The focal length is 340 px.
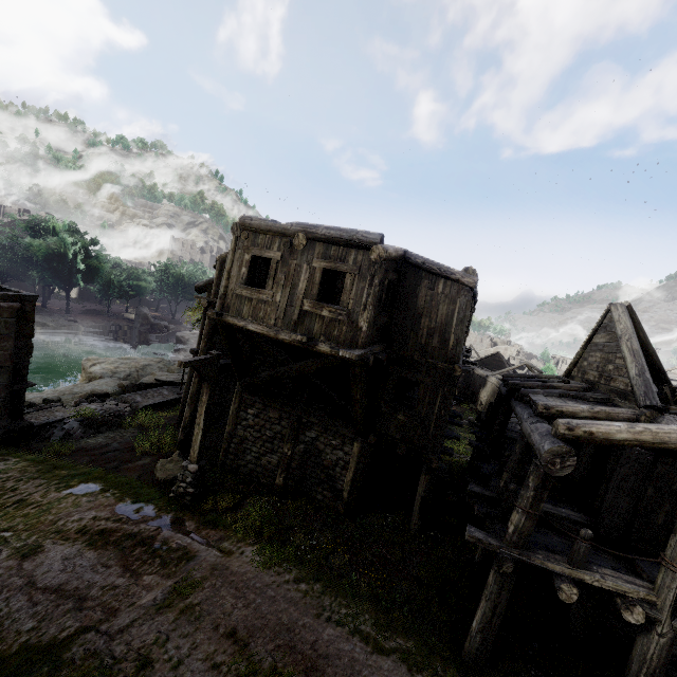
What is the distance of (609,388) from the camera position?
34.2 feet

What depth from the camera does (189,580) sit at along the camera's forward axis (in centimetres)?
751

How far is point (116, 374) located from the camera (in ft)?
87.8

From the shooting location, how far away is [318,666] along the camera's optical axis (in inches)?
243

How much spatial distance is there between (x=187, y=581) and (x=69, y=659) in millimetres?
2164

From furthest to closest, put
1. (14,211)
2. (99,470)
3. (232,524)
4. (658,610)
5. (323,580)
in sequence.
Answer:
(14,211), (99,470), (232,524), (323,580), (658,610)

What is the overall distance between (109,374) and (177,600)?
24467 mm

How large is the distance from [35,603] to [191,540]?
9.85 ft

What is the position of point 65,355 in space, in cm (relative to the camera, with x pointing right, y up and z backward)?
(-2936, -187, -3634)

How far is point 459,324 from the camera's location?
32.9 feet

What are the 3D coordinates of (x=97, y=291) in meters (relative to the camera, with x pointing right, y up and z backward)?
(-37.41, 7.32, -52.62)

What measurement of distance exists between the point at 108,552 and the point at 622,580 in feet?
35.0

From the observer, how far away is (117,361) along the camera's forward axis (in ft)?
92.4

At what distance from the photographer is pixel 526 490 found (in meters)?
6.80

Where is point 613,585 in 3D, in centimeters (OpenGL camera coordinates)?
(485, -436, -598)

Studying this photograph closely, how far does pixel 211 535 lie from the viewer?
898 centimetres

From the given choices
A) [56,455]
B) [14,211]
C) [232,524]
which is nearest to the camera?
[232,524]

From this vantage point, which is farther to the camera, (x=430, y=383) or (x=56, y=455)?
(x=56, y=455)

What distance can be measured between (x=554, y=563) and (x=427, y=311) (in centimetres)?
657

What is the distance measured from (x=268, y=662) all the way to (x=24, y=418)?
54.3 feet

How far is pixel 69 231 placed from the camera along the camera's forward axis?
4806 cm

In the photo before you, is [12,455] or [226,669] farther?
[12,455]

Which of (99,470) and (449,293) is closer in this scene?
(449,293)
